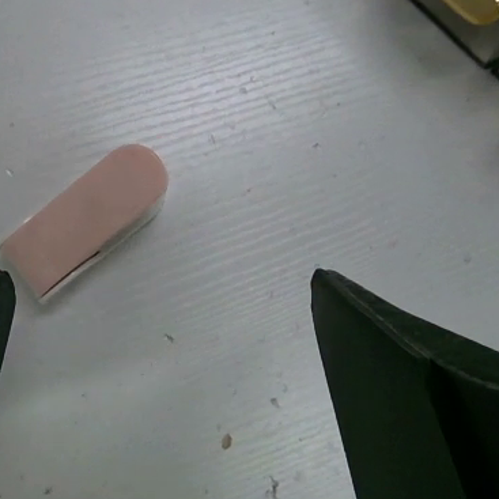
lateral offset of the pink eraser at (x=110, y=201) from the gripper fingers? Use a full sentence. Compared with the fingertips, the pink eraser at (x=110, y=201) sits off to the side by 0.017 m to the left.
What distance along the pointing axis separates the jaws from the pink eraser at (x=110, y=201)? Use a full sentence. In the gripper's forward direction, the gap from the tips to the pink eraser at (x=110, y=201) measures 0.034 m.
